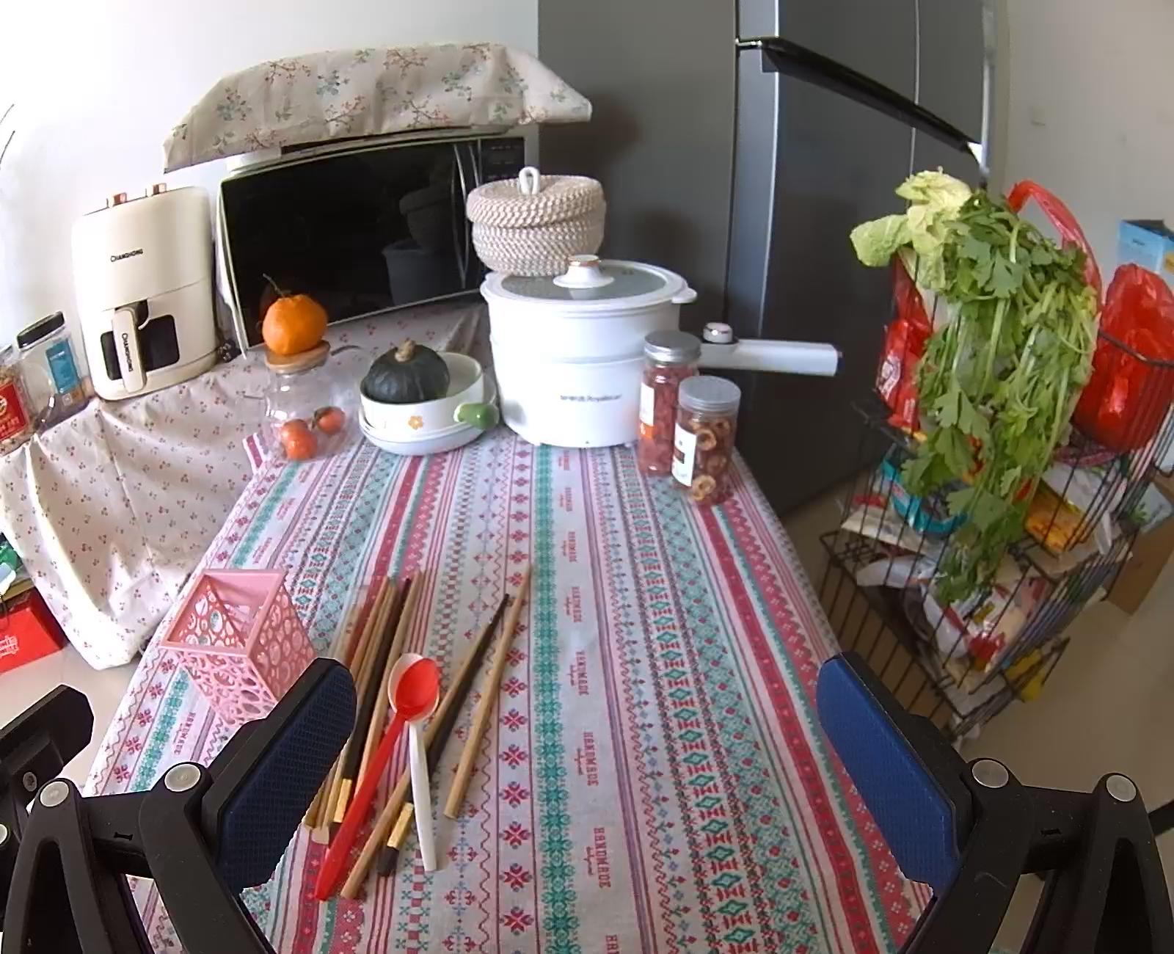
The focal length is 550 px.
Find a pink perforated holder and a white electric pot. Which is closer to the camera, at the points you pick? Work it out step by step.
Pink perforated holder: pixel (221, 650), depth ≈ 26.3 cm
White electric pot: pixel (569, 336), depth ≈ 54.1 cm
Depths: 26.3 < 54.1
Closer: pink perforated holder
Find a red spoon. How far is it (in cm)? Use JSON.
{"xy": [413, 687], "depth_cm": 35.4}
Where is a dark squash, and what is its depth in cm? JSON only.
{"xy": [405, 376], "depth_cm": 59.0}
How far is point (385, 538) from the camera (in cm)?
50.5
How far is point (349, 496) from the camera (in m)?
0.559
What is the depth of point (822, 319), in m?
0.791
